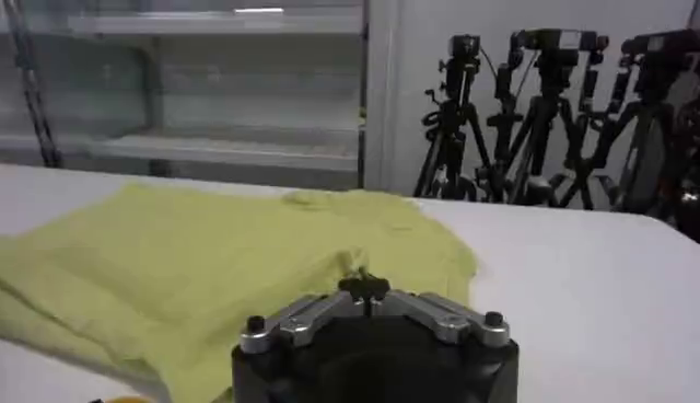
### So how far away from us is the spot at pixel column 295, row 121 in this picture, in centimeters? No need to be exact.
138

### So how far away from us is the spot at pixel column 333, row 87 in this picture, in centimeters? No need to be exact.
131

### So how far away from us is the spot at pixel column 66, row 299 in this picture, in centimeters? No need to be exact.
31

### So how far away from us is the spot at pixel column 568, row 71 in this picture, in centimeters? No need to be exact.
98

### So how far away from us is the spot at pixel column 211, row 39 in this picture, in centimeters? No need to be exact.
134

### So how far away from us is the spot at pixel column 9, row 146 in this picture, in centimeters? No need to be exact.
118

